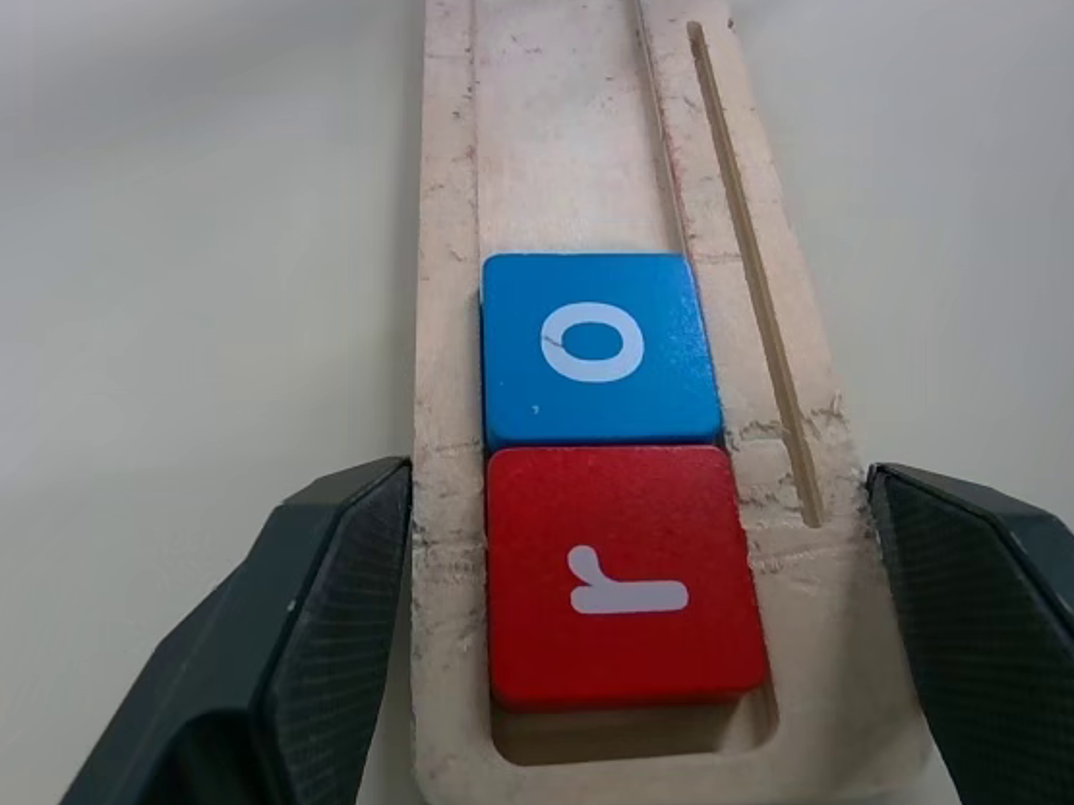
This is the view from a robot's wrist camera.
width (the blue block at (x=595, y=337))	2.9 centimeters
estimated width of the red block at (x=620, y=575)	3.0 centimeters
